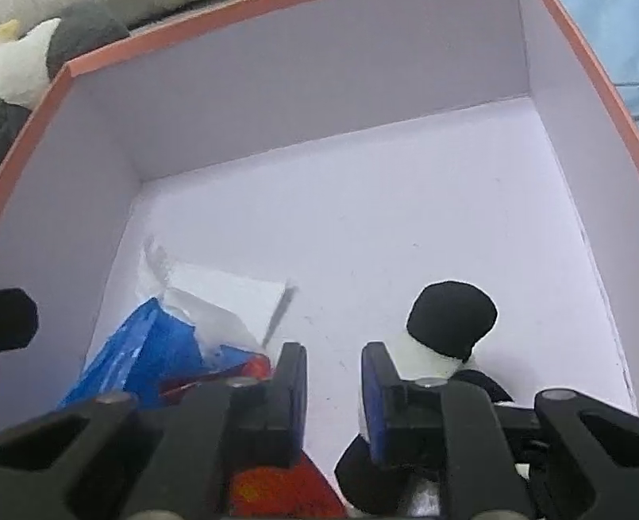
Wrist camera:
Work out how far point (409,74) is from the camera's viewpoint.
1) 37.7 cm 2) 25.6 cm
1
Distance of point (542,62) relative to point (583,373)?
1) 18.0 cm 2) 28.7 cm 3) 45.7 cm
1
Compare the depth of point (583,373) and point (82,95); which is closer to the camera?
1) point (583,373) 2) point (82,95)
1
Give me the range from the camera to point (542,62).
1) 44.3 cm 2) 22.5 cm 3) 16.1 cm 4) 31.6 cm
4
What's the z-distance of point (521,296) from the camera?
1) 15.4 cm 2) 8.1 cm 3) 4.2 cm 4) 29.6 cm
4
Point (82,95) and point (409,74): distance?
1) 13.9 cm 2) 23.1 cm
2
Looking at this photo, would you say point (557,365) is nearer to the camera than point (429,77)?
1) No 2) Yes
2
